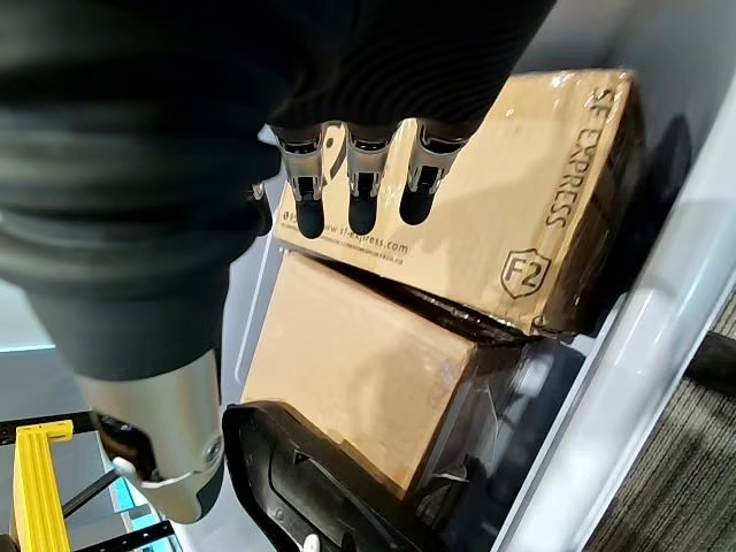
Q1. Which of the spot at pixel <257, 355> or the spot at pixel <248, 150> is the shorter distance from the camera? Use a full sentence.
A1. When the spot at pixel <257, 355> and the spot at pixel <248, 150> are compared by distance to the camera, the closer is the spot at pixel <248, 150>.

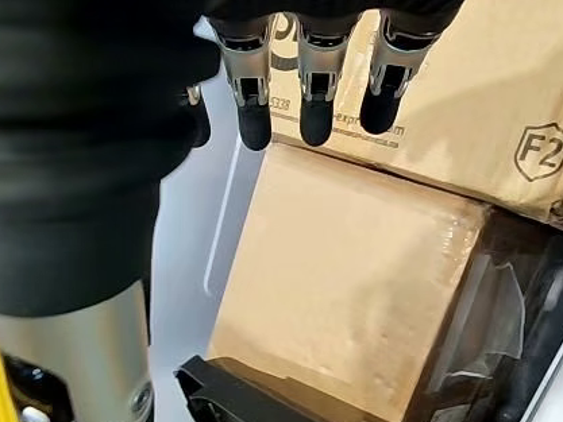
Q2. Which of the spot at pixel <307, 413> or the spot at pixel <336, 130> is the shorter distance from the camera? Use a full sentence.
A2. When the spot at pixel <307, 413> and the spot at pixel <336, 130> are compared by distance to the camera, the closer is the spot at pixel <336, 130>.

